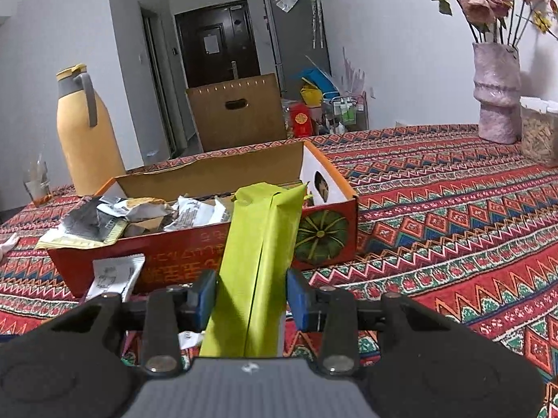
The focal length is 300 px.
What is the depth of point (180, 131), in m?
4.063
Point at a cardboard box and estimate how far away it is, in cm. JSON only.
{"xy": [240, 112], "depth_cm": 122.2}
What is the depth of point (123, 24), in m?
2.471
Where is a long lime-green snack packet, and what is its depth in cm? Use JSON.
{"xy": [251, 293], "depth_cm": 12.4}
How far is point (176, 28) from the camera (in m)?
4.184
